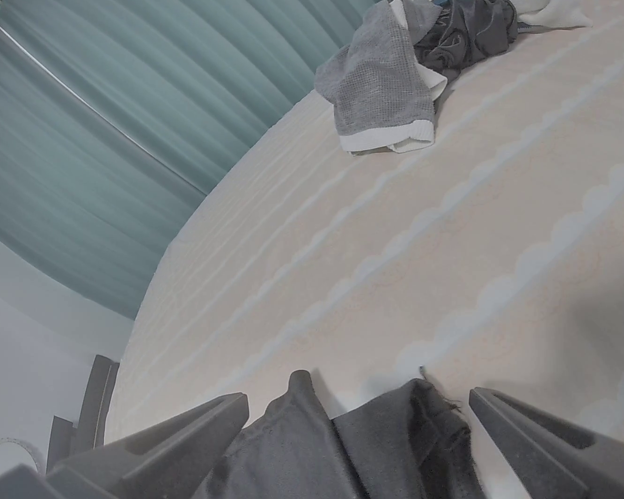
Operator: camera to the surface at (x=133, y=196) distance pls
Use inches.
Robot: 58.5 in
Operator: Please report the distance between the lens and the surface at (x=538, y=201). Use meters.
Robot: 0.106 m
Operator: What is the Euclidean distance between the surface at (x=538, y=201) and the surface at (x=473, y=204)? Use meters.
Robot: 0.043 m
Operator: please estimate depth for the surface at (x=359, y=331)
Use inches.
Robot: 5.9 in
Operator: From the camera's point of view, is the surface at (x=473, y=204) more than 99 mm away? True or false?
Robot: true
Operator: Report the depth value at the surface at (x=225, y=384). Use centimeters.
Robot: 22.7 cm
